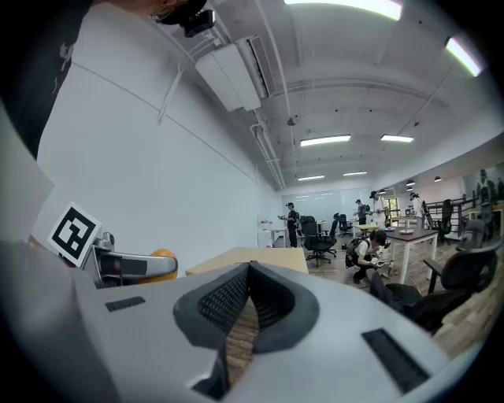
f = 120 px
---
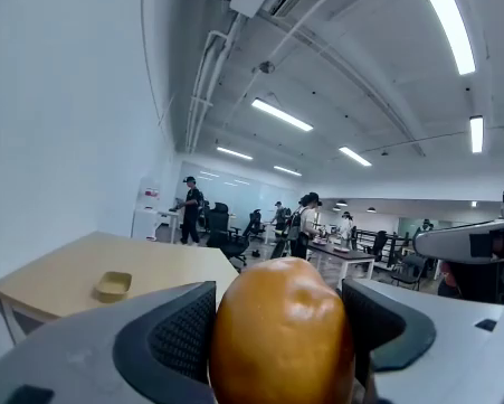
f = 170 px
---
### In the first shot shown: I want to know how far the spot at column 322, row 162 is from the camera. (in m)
The spot at column 322, row 162 appears at a camera distance of 4.63m.

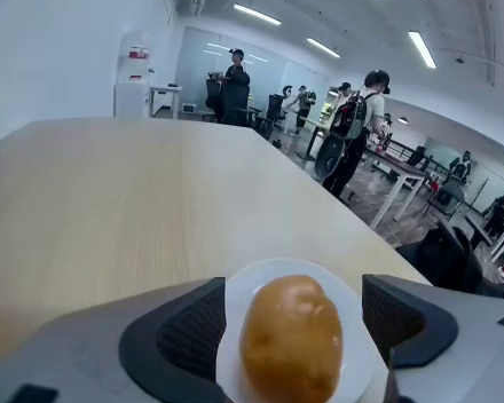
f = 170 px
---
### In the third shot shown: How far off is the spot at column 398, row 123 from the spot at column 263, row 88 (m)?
As the crow flies, the spot at column 263, row 88 to the spot at column 398, row 123 is 3.98m.

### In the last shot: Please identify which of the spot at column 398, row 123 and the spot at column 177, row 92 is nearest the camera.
In the depth comparison of the spot at column 398, row 123 and the spot at column 177, row 92, the closer one is the spot at column 177, row 92.

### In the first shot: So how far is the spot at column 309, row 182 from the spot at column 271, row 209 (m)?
In the real scene, the spot at column 309, row 182 and the spot at column 271, row 209 are separated by 2.25m, point to point.

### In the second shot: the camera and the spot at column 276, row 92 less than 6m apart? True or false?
true

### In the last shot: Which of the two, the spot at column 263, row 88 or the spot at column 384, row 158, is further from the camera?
Between the spot at column 263, row 88 and the spot at column 384, row 158, the greater distance from the camera belongs to the spot at column 263, row 88.

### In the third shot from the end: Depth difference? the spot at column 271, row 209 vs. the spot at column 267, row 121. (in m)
Measured from the camera, the spot at column 271, row 209 sits behind the spot at column 267, row 121 by 2.41m.

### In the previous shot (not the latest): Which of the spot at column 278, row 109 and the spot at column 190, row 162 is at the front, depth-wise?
Of the spot at column 190, row 162 and the spot at column 278, row 109, the one nearer the lens is the spot at column 278, row 109.

